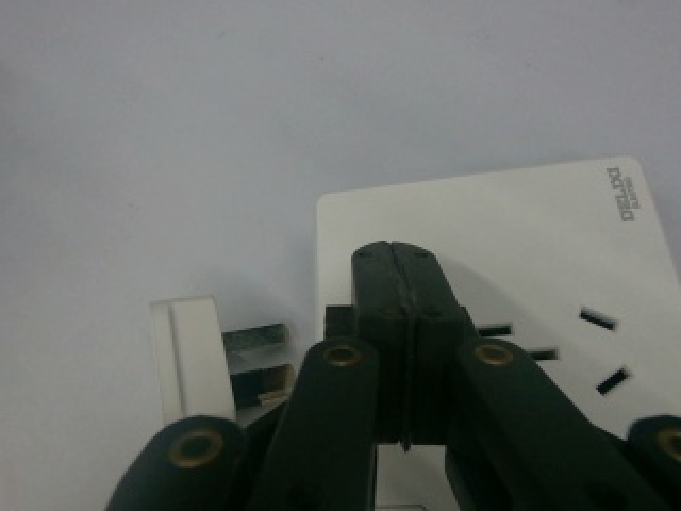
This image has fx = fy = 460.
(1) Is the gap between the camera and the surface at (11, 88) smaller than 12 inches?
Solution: yes
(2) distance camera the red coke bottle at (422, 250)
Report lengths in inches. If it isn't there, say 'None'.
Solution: None
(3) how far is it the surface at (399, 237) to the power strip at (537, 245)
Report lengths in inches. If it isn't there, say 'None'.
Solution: 1.3 inches
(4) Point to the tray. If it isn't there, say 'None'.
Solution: None
